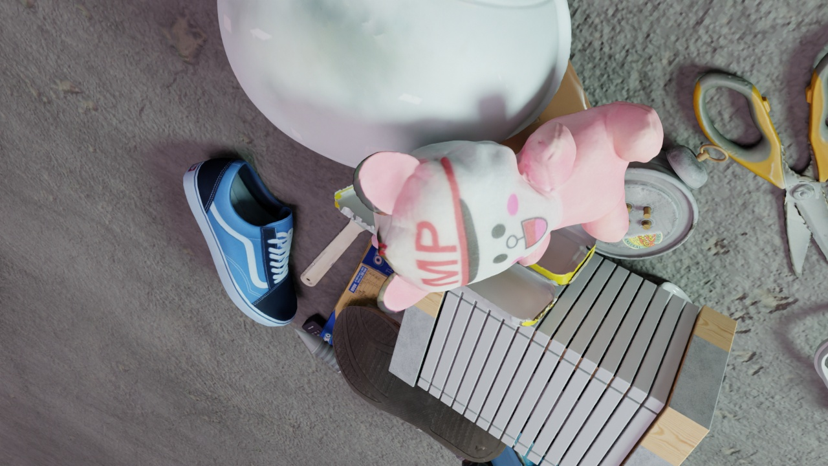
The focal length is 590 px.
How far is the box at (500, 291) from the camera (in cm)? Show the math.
Edge pixels: (334, 204), (594, 252)
Physical span ≈ 23.0 cm
Span in pixels = √((594 - 334)² + (252 - 204)²) = 264 px
Depth = focal length · physical span / span in pixels = 590 · 23.0 / 264 = 51.4 cm
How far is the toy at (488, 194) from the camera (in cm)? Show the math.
Edge pixels: (356, 193), (662, 128)
Physical span ≈ 22.0 cm
Span in pixels = √((662 - 356)² + (193 - 128)²) = 313 px
Depth = focal length · physical span / span in pixels = 590 · 22.0 / 313 = 41.5 cm
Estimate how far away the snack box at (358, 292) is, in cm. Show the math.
Edge pixels: (381, 257), (331, 344)
Physical span ≈ 12.5 cm
Span in pixels = √((381 - 331)² + (344 - 257)²) = 100 px
Depth = focal length · physical span / span in pixels = 590 · 12.5 / 100 = 73.8 cm
